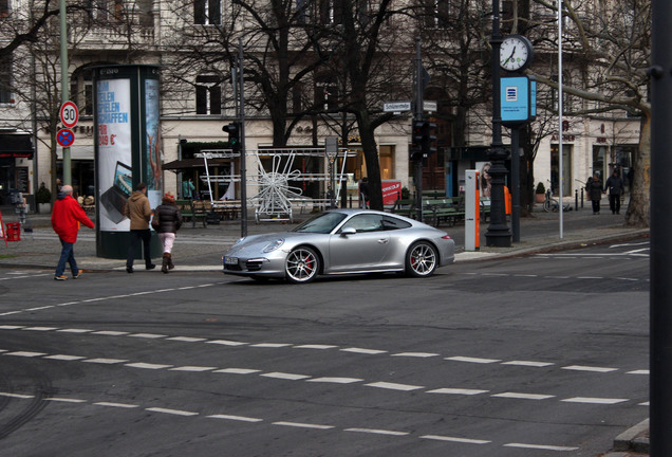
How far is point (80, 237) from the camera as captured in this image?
3206cm

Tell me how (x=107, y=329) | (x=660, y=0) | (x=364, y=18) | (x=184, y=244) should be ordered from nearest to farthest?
(x=660, y=0) → (x=107, y=329) → (x=184, y=244) → (x=364, y=18)

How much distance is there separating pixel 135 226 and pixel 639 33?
16041 millimetres

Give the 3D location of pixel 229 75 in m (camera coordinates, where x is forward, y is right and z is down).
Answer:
(36.62, -4.06, -5.84)

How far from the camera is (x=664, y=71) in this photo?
4176mm

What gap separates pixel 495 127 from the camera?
24.2 meters

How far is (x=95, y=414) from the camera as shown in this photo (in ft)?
24.7

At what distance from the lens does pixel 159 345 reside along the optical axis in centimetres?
1072

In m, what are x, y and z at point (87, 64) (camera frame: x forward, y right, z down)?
(50.91, -13.23, -8.74)

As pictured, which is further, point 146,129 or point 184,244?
point 184,244

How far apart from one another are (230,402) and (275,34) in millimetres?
32360

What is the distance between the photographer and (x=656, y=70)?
4.19 metres

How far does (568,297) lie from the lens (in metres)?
14.2

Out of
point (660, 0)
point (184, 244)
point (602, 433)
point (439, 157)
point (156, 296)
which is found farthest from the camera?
point (439, 157)

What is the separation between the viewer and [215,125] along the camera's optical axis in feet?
178

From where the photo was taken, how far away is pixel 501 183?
2408 cm

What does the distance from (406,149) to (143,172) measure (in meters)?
36.8

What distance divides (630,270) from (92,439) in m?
13.5

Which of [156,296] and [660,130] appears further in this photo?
[156,296]

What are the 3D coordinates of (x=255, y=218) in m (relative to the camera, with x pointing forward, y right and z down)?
(41.00, -3.46, -0.43)

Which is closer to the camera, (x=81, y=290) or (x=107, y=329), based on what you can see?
(x=107, y=329)

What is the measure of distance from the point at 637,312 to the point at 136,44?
34.2 m

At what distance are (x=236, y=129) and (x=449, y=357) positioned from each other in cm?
1709
